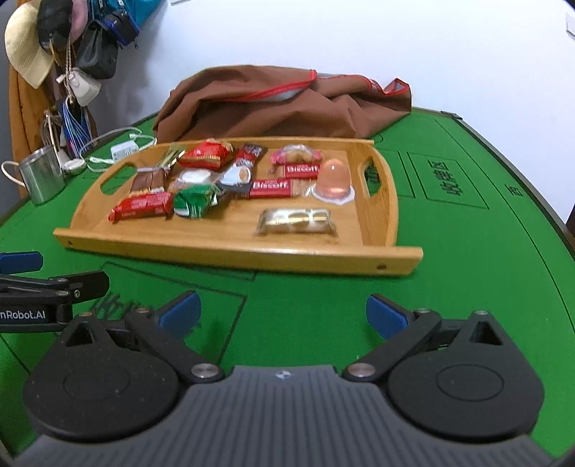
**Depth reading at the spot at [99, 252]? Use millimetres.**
234 mm

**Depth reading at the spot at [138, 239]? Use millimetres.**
209 mm

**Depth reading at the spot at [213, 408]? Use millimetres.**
44 mm

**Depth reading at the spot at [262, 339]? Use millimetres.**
167 mm

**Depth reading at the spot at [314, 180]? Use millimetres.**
307 mm

